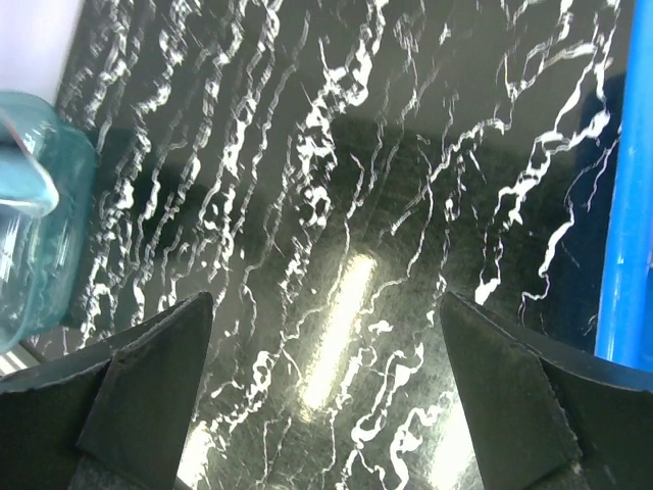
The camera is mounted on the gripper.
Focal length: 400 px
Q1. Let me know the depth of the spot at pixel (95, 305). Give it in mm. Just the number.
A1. 574

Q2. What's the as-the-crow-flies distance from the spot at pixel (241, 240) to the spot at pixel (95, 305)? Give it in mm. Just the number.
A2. 276

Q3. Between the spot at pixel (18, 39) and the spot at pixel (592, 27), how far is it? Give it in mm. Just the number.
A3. 773

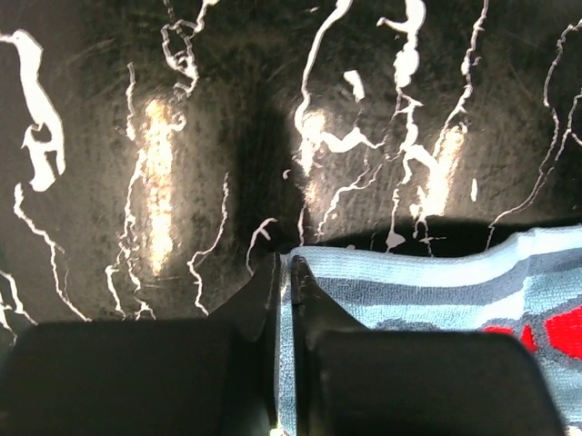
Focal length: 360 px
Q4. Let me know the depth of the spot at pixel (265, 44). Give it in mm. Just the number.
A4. 120

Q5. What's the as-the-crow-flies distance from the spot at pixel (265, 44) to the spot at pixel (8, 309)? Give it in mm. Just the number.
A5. 149

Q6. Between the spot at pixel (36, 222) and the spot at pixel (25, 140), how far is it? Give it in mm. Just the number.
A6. 31

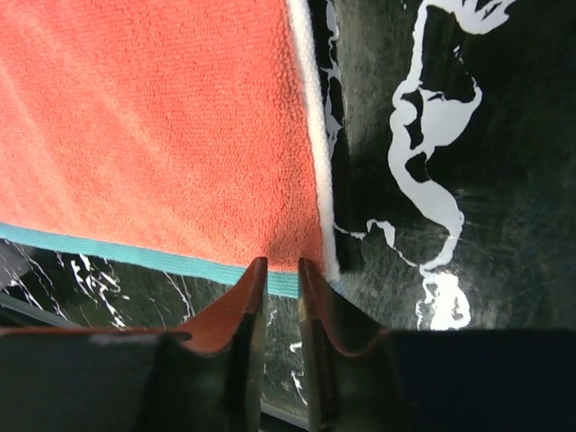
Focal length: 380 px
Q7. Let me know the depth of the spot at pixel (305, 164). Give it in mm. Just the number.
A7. 127

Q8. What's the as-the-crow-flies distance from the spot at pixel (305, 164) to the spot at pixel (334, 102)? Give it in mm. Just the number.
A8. 23

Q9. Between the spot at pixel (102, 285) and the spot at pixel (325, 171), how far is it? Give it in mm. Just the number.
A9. 202

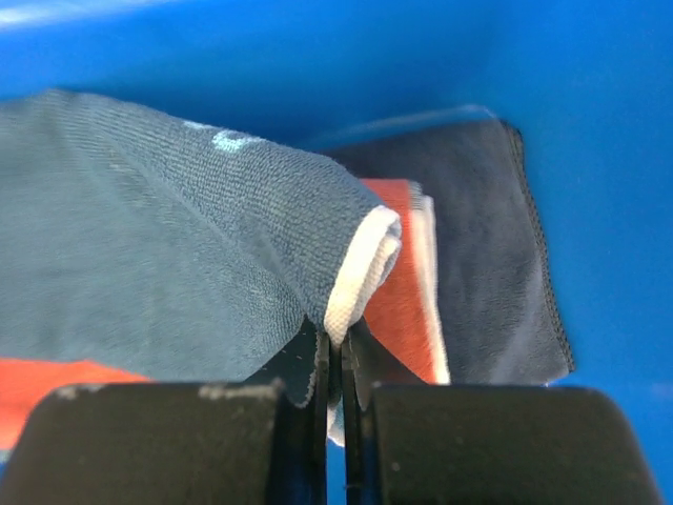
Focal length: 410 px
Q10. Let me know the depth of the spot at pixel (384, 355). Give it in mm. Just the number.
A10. 95

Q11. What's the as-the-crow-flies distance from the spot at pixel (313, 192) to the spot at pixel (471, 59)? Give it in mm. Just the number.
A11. 139

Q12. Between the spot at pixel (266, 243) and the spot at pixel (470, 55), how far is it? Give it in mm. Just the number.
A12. 149

